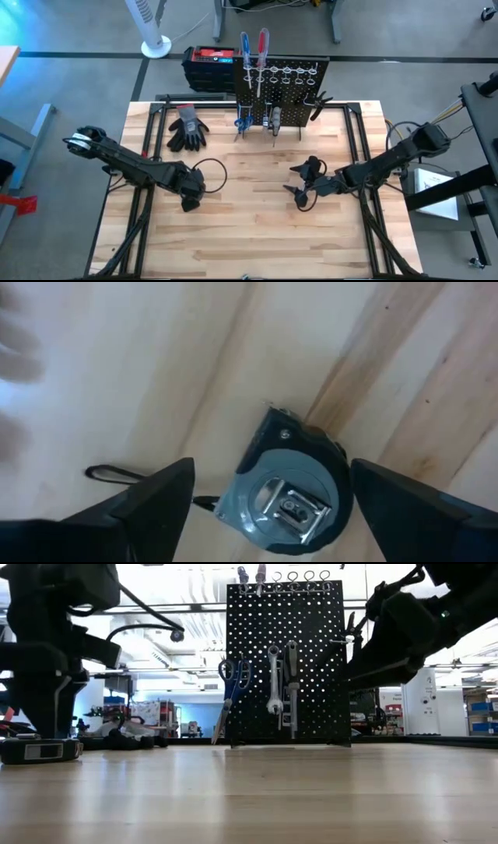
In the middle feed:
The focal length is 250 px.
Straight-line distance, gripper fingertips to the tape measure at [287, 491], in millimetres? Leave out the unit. 15
